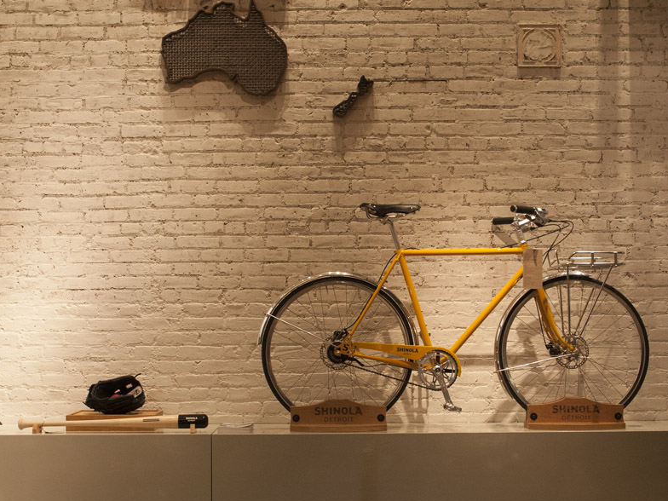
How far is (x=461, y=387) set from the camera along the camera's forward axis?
4219 mm

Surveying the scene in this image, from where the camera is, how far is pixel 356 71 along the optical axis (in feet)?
14.3

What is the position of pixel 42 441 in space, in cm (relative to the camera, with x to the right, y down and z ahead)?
(-142, 93, 342)

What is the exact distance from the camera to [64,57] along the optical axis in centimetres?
429

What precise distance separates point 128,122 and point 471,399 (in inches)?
103

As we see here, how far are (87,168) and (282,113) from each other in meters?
1.20

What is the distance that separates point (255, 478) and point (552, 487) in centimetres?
144

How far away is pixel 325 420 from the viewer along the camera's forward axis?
3.58m

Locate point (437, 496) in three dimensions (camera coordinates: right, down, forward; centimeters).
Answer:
(50, 118, 344)

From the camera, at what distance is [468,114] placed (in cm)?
435

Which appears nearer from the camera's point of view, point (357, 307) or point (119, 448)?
point (119, 448)

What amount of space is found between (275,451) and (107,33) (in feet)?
8.75

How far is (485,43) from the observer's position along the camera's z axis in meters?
4.40

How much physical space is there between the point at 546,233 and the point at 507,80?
95 centimetres

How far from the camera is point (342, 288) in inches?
165

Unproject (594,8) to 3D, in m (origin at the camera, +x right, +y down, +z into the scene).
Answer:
(1.56, -1.45, 4.46)

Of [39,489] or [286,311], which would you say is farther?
[286,311]

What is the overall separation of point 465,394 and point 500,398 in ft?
0.67

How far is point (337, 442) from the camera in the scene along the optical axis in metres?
3.45

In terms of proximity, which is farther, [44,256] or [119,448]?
[44,256]

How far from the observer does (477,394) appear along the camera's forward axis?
4.21m
